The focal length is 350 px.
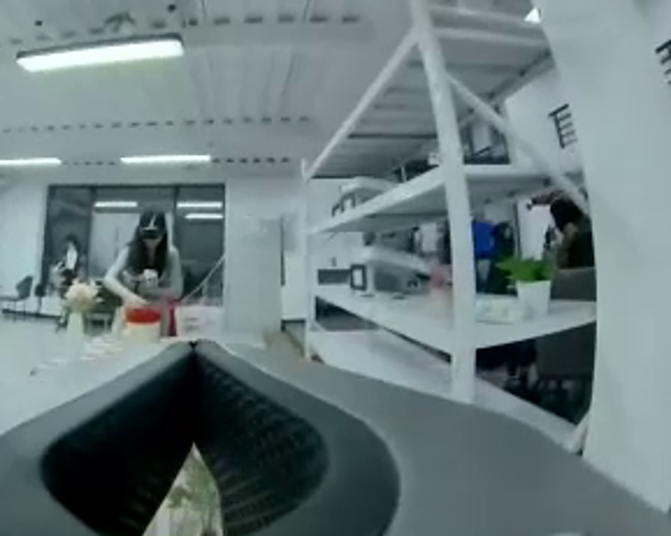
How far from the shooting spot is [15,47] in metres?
1.52

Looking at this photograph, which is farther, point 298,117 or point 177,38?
point 298,117

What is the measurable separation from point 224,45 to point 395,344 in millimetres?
2356

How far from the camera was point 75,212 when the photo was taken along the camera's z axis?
4.09m

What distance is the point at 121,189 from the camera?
432.0 centimetres

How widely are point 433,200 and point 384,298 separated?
0.68 meters

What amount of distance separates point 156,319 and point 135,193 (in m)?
3.54

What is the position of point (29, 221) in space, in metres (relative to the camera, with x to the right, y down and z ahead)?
(-4.354, -0.422, 3.790)

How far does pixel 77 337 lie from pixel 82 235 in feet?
12.71

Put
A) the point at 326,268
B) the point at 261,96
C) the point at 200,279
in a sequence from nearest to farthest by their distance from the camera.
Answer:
the point at 261,96 < the point at 200,279 < the point at 326,268

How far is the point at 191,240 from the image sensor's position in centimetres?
493.7

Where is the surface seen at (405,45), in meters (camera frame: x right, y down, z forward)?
(0.263, -0.666, 0.999)

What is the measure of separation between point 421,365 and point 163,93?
3.15m

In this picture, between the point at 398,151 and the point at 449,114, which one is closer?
the point at 449,114

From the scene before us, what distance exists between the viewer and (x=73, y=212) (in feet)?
13.37

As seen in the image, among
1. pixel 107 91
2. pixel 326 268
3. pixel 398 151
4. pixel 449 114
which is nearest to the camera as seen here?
pixel 449 114

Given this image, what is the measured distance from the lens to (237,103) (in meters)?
3.31

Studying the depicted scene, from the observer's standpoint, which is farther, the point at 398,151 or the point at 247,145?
the point at 247,145

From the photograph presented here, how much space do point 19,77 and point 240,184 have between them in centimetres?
356.4

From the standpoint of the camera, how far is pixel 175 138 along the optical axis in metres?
3.93

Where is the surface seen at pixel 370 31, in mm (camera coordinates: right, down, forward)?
(368, -1668, 2273)

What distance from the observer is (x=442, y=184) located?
963 mm

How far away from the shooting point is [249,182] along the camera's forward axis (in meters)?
5.26
